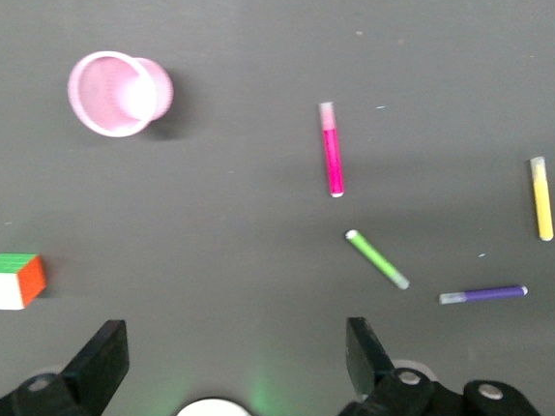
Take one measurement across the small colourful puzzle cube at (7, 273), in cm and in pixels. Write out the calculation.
Real size ≈ 8.4 cm
Endpoints: (7, 253), (7, 310)
Apparent size = 310 - 253 = 57 px
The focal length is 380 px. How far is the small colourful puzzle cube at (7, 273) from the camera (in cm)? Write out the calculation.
Distance = focal length · real size / apparent size = 380 · 8.4 / 57 = 56.0 cm
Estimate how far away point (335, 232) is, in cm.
56.2
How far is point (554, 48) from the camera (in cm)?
47.7
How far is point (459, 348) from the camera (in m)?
0.633
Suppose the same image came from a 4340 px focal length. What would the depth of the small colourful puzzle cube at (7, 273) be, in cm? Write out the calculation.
Distance = focal length · real size / apparent size = 4340 · 8.4 / 57 = 639.6 cm
